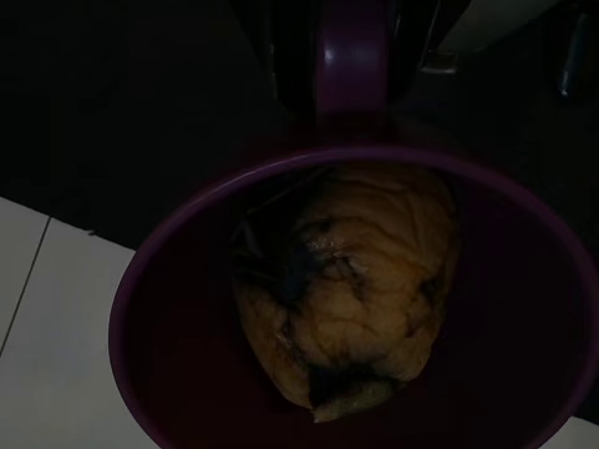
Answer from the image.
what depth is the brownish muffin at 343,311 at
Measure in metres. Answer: 0.102 metres
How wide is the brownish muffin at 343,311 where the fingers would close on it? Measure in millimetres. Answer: 55 millimetres
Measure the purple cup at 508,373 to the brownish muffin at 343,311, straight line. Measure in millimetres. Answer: 50 millimetres
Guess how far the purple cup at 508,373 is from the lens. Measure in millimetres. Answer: 118 millimetres
